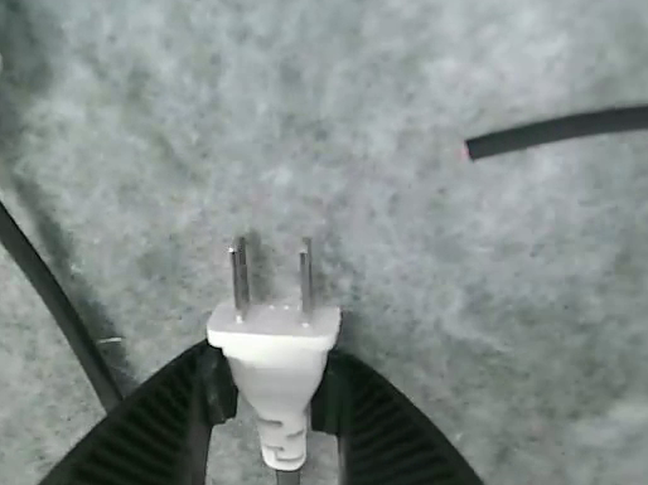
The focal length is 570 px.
### Pick the farther one: pixel (589, 342) or pixel (549, 42).
pixel (589, 342)

### Give me the range from the camera to pixel (158, 372). In cm, please. Round it.
11

### Which one is less deep in the scene, pixel (537, 9) or the grey felt tabletop located at (494, 289)?
pixel (537, 9)

